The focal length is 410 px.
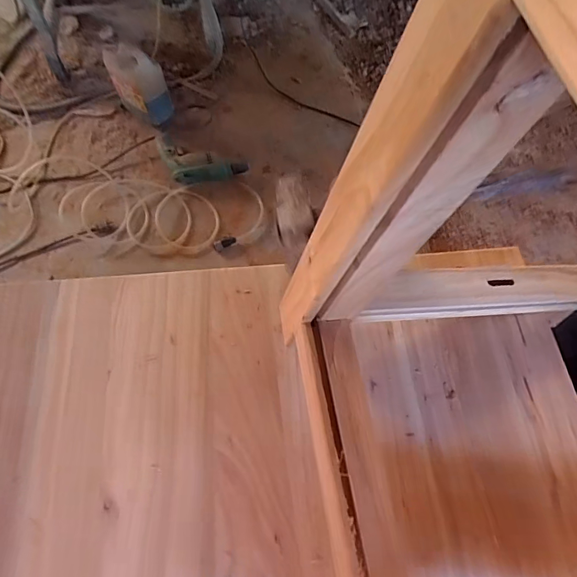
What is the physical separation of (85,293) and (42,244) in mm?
692

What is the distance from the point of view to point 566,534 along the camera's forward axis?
0.432 metres

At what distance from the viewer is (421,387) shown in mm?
492

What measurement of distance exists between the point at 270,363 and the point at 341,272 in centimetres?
21.2

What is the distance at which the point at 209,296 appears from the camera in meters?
0.524

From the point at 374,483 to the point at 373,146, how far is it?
0.295 m

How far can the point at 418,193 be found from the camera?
244 millimetres

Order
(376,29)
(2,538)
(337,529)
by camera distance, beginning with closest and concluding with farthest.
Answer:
(337,529) → (2,538) → (376,29)

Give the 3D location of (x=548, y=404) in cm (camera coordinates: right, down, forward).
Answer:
(30.6, 13.6, 48.6)

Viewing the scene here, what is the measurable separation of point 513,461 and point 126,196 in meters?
1.107

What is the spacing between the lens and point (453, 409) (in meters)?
0.481

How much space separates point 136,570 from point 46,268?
2.909 feet

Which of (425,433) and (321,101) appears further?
(321,101)

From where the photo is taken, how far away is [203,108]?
1297mm

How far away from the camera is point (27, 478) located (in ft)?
1.416

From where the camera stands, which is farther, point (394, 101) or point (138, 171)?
point (138, 171)

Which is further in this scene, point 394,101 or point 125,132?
point 125,132

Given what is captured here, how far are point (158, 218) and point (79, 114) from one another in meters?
0.478

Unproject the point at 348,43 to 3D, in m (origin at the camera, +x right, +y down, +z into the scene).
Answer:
(0.209, -0.848, 1.430)

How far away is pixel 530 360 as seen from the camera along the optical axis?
500 millimetres

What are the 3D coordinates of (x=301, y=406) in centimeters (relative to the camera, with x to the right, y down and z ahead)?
(1.5, 13.8, 48.7)

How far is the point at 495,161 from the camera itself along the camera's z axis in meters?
0.229

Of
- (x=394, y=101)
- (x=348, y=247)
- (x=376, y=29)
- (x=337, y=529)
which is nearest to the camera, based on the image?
(x=394, y=101)
